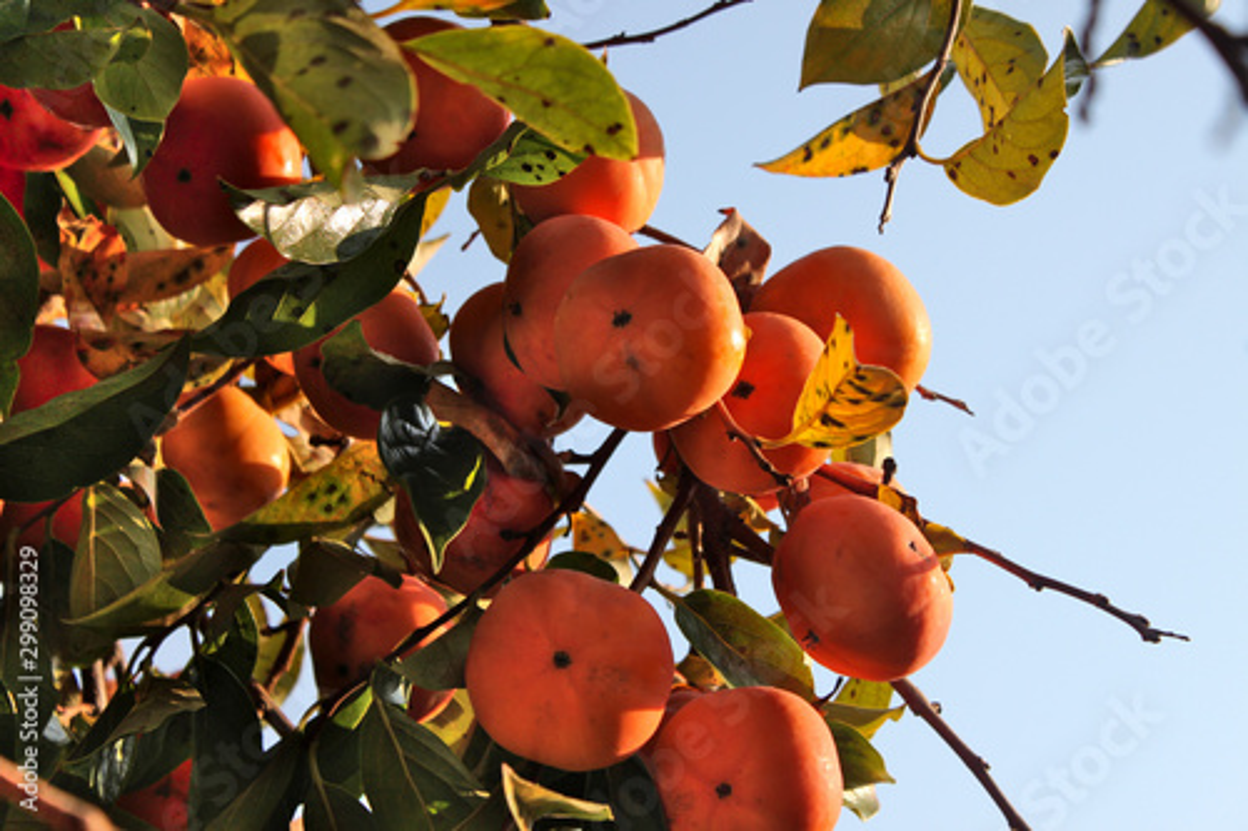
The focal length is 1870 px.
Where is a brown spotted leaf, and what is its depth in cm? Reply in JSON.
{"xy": [857, 138], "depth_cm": 80.3}
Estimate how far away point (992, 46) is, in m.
0.837
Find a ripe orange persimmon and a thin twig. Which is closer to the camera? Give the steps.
Ripe orange persimmon: at (570, 670), depth ≈ 66.0 cm
Thin twig: at (1074, 592), depth ≈ 73.6 cm
Depths: 66.0 < 73.6
Closer to the camera: ripe orange persimmon
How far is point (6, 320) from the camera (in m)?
0.665
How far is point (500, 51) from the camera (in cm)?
56.8
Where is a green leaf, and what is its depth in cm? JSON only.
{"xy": [318, 293], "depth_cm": 65.9}
